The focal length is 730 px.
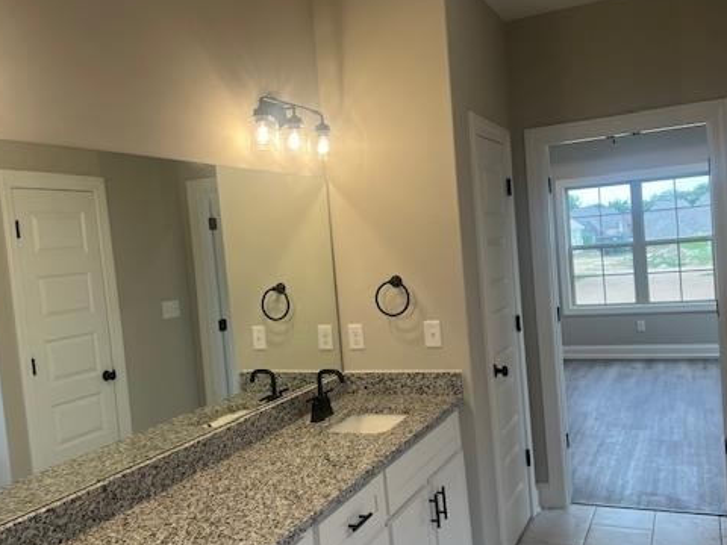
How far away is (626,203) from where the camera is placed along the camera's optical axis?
8.52 metres

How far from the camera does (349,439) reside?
8.09 feet

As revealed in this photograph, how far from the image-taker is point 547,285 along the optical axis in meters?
3.97

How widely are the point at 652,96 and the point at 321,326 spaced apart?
208 cm

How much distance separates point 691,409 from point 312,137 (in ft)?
14.5

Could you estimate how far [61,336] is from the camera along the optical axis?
5.99ft

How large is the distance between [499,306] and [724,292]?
1120mm

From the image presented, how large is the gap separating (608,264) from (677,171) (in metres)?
1.26

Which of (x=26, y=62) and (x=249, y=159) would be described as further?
(x=249, y=159)

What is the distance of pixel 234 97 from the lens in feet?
8.66

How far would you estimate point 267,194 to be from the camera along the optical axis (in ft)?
9.39

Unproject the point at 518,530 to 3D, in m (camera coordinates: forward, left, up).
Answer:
(3.63, -0.77, -1.29)

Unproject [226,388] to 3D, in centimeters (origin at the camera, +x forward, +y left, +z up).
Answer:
(251, 48, -41)

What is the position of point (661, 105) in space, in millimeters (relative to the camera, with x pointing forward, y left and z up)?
(3766, -1483, 835)

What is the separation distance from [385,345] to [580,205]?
6181mm

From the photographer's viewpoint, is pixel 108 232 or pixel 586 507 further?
pixel 586 507

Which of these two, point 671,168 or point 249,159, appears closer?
point 249,159

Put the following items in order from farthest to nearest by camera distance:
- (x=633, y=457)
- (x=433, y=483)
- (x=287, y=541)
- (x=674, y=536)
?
(x=633, y=457) > (x=674, y=536) > (x=433, y=483) > (x=287, y=541)

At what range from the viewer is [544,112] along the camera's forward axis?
3974mm

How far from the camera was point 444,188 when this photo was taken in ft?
9.90

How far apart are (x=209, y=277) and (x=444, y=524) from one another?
128cm

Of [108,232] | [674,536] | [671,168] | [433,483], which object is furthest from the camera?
[671,168]

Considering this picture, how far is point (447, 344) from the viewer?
3.06 m
